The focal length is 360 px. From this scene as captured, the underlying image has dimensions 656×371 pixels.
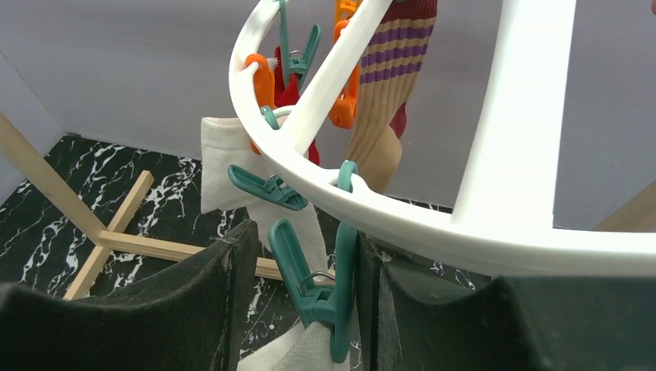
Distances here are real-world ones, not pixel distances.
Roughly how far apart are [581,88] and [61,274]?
29.29 inches

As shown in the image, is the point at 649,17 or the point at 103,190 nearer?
the point at 649,17

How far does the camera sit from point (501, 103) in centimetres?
10.8

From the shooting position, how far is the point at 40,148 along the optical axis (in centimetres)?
65.5

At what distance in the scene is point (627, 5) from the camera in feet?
1.14

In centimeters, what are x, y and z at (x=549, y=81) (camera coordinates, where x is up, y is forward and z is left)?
(3.2, 10.9, -6.8)

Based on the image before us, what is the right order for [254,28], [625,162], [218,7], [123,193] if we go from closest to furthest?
[254,28]
[218,7]
[625,162]
[123,193]

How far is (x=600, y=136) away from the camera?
0.46 metres

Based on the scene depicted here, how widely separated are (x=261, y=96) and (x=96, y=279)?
48.9 centimetres

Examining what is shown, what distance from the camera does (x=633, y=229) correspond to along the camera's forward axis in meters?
0.30

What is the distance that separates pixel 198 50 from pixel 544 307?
533 mm

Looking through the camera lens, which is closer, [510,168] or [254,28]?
[510,168]

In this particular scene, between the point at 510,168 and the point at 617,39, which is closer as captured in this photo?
the point at 510,168

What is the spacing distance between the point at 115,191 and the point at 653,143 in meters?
0.80

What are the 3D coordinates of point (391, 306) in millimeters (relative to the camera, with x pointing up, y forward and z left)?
(-21, 63, -11)

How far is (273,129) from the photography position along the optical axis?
14.2cm

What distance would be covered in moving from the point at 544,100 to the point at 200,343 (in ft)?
0.37

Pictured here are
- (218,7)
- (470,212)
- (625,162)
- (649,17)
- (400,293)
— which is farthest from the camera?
(625,162)

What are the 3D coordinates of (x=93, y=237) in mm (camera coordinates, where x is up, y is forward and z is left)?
(-74, 507, 339)

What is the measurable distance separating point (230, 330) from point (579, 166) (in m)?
0.56

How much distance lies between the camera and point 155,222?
581mm

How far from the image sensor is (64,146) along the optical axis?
67.0cm

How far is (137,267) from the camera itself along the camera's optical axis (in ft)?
1.75
